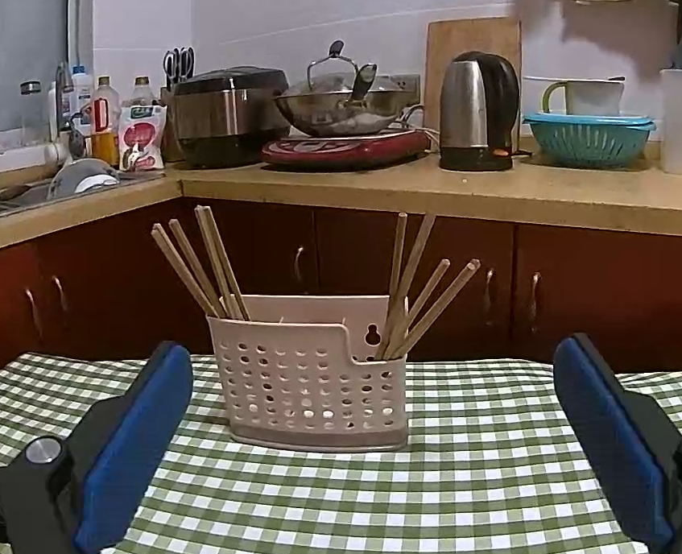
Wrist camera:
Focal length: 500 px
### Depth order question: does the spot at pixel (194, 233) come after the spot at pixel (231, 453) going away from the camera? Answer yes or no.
Yes

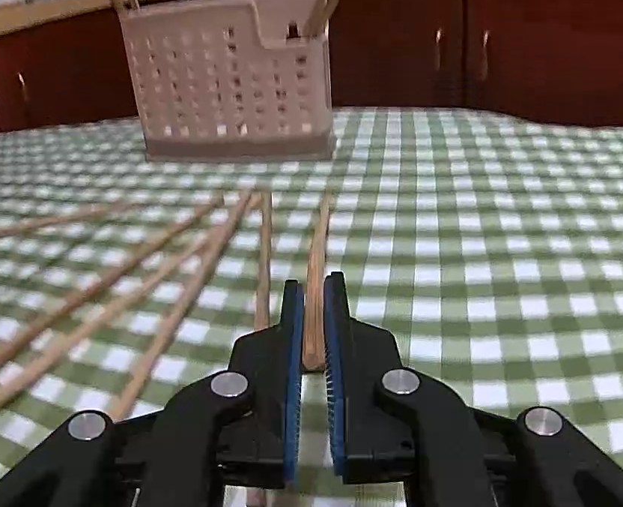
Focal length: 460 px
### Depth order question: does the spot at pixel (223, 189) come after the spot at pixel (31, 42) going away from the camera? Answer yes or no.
No

